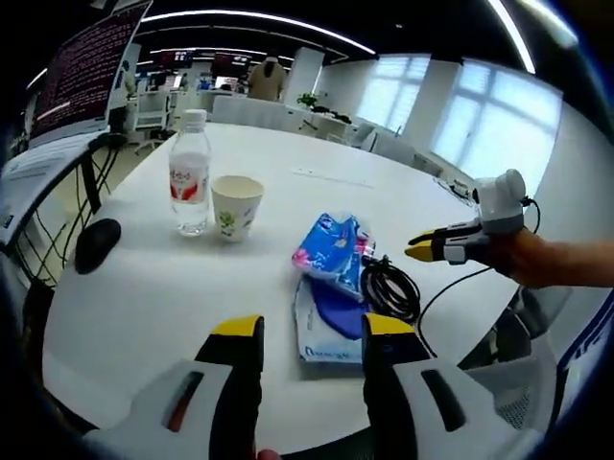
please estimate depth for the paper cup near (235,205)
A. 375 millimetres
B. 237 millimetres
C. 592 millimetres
B

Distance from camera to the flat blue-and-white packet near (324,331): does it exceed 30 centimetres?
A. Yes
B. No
B

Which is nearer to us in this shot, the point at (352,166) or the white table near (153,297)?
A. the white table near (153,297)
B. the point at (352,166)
A

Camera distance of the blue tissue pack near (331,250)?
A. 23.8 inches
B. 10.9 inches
B

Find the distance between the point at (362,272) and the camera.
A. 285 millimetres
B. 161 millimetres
A

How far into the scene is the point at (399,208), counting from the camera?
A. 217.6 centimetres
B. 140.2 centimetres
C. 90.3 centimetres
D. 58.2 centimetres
D

